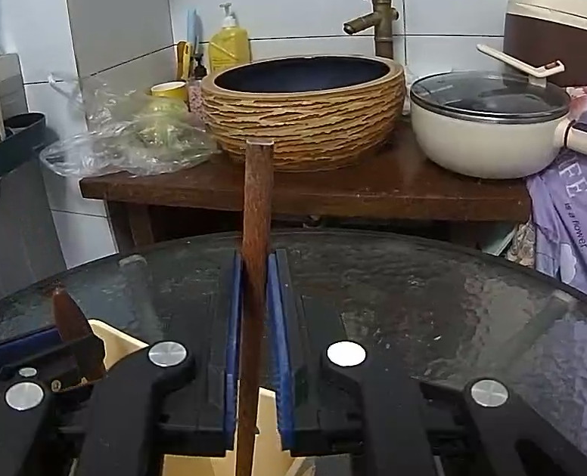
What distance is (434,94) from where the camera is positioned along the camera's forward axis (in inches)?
27.62

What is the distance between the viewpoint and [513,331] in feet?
1.386

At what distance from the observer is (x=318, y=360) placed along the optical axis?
0.087m

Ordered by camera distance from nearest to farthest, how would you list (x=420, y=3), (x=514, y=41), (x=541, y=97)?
(x=541, y=97) < (x=514, y=41) < (x=420, y=3)

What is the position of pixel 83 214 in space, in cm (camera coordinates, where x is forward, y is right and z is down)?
(94.2, -45.4, -3.7)

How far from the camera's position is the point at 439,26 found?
0.951 m

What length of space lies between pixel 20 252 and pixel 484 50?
98.8 cm

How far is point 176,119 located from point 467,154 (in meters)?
0.536

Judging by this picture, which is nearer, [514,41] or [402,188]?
[402,188]

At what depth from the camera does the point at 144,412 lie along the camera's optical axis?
0.069 meters

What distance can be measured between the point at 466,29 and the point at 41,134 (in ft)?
3.105

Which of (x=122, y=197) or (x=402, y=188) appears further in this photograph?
(x=122, y=197)

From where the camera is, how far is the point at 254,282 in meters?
0.127

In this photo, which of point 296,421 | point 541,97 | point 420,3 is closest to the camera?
point 296,421

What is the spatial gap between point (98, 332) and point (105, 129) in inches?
26.30

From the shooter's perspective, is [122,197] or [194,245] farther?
[122,197]

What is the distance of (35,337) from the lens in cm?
18.2

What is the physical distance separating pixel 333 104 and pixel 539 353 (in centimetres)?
46.8

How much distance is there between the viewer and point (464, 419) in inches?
2.84

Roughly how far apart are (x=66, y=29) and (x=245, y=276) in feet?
2.707

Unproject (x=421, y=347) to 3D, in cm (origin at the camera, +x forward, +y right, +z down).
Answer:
(42.3, 12.1, 10.6)

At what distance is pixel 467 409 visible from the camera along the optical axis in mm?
71

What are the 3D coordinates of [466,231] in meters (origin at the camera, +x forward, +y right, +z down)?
(0.718, 0.278, -0.002)
